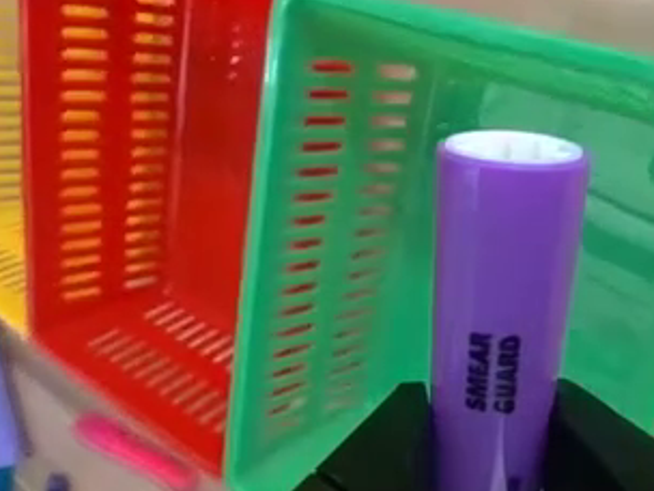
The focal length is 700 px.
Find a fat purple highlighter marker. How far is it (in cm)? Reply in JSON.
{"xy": [502, 311], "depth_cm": 8.2}
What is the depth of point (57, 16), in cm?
22.6
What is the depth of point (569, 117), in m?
0.186
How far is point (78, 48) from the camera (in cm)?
23.5
